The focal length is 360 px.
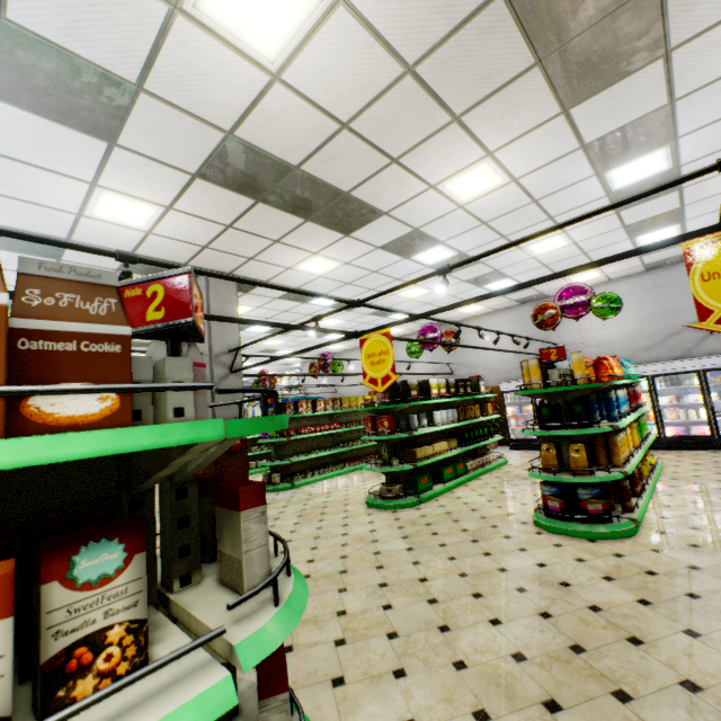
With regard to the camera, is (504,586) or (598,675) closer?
(598,675)

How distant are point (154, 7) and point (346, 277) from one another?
6.02 metres

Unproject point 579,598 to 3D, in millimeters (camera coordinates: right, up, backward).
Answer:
(1998, -2173, -3287)

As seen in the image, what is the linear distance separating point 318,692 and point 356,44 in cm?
507

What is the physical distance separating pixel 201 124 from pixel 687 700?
5977 millimetres

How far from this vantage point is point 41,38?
280cm

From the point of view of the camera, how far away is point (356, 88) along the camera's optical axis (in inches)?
139

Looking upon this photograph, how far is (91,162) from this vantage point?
4121 millimetres

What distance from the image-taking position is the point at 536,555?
4223 mm

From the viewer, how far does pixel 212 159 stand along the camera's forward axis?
427cm

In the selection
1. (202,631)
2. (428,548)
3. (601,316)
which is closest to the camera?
(202,631)

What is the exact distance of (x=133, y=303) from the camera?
4.63 ft

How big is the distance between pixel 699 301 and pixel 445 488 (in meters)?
5.87

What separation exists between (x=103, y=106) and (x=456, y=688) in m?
5.65

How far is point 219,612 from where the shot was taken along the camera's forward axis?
1114mm

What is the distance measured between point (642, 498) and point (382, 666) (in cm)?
488

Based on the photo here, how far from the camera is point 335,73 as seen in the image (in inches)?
132

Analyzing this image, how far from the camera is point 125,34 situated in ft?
9.29

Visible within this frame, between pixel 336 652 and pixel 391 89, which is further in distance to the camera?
pixel 391 89

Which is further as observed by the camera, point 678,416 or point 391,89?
point 678,416

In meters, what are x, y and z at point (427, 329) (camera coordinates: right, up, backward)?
(1.72, 0.79, -9.23)

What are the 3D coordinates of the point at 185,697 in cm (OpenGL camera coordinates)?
(-38, -72, -77)

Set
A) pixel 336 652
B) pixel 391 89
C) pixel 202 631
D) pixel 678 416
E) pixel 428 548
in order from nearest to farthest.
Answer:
pixel 202 631
pixel 336 652
pixel 391 89
pixel 428 548
pixel 678 416
